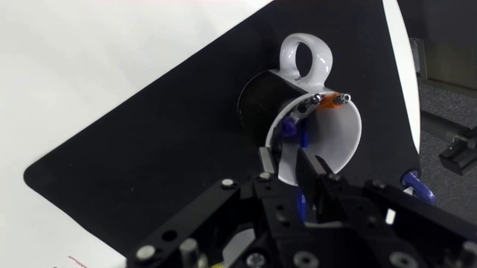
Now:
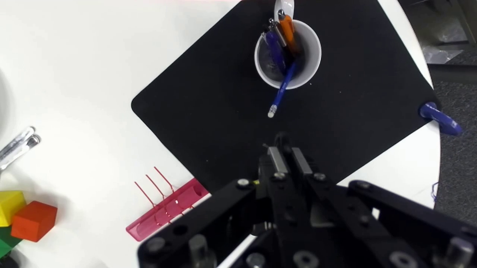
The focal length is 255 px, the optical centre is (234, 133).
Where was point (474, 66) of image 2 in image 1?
[439, 118]
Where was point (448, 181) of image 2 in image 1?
hidden
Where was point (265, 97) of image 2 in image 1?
[243, 165]
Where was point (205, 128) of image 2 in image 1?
[153, 204]
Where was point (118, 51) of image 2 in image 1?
out of view
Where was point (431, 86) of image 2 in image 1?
[418, 153]
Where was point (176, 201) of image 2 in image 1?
out of view
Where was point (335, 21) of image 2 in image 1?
[344, 78]
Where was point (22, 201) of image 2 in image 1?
out of view
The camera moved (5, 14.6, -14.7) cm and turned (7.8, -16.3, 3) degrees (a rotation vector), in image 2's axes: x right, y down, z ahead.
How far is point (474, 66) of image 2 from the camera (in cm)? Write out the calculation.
Match in image 1: (439, 118)
Lens distortion: small
Without the rotation = (439, 118) rotated by (-7.8, 16.3, -3) degrees = (598, 137)
Shift in x = 598 - 474 = 124 px
Pixels from centre = 598 - 234 = 364 px
Depth = (focal length * move right - pixels from centre * move ahead) / shift = (255 * 5 - 364 * (-14.7)) / 124 = (1275 - (-5350.8)) / 124 = 6625.8 / 124 = 53.4 cm
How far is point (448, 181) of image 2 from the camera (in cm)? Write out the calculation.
Match in image 1: hidden, so can't triangulate
Depth by eye ~ 130.8 cm
